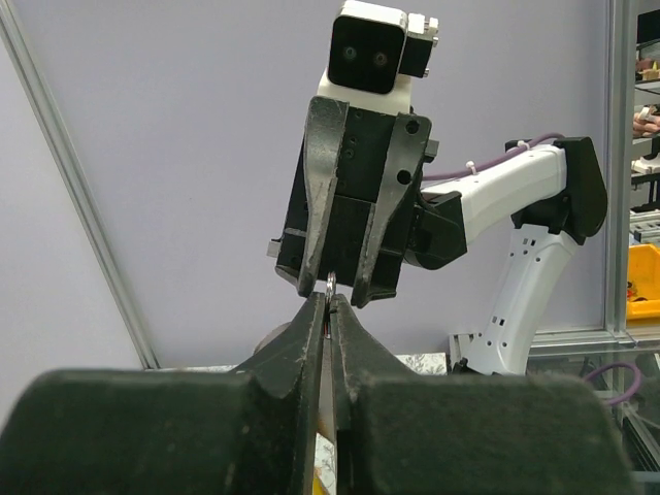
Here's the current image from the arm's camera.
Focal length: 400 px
Pixel 622,237 appears at a camera distance of 0.674 meters.
The z-distance from the camera to pixel 90,166 is 0.847 meters.
The estimated distance from pixel 557,303 to pixel 420,270 is 0.263 meters.
Pixel 557,303 is at a depth of 0.755 meters.
Looking through the camera, pixel 337,42 is about 0.221 meters away.
